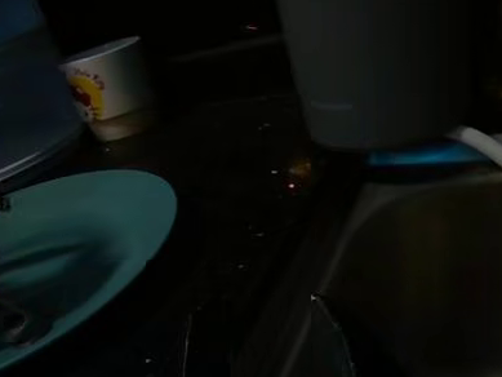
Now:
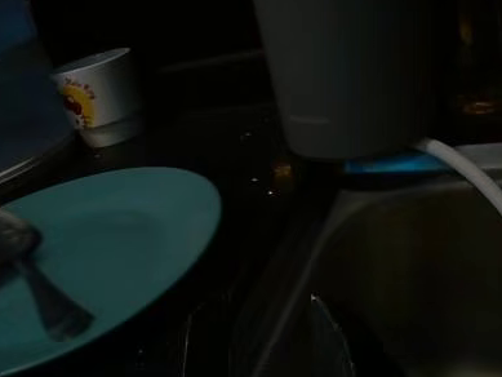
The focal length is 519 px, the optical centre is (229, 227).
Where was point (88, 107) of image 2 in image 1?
[97, 98]
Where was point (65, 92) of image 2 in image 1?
[73, 82]
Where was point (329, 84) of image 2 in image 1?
[355, 67]
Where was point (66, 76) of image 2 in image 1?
[74, 66]
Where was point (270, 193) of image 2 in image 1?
[291, 185]
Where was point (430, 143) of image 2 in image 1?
[464, 132]
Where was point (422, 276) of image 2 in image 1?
[455, 276]
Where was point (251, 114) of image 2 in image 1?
[268, 104]
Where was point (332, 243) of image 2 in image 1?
[358, 240]
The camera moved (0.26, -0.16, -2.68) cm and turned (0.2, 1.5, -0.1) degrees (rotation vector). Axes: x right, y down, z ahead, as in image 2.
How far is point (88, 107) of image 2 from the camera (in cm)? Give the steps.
In image 1: (97, 98)
Lens distortion: small
With the camera's turn undone = (97, 98) rotated by (-0.2, -1.5, 0.1) degrees = (83, 99)
Parallax in y = 99 - 107 = -8 px, too small to triangulate
Estimated depth ≈ 53.2 cm
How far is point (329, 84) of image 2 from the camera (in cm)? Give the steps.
In image 1: (355, 67)
Lens distortion: small
With the camera's turn undone = (355, 67) rotated by (-0.2, -1.5, 0.1) degrees = (341, 70)
Parallax in y = 70 - 84 = -14 px
Pixels from centre = 70 - 227 = -157 px
Depth = (focal length × move down - pixels from centre × move ahead) / parallax = (519 × (-0.16) - (-157) × (-2.68)) / (-14) = (-83.04 - 420.76) / (-14) = -503.8 / (-14) = 36.0 cm
